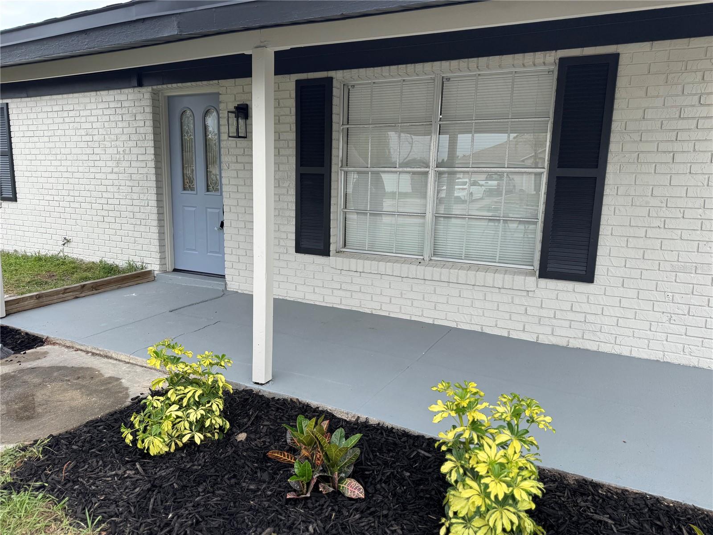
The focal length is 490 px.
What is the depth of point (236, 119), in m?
4.848
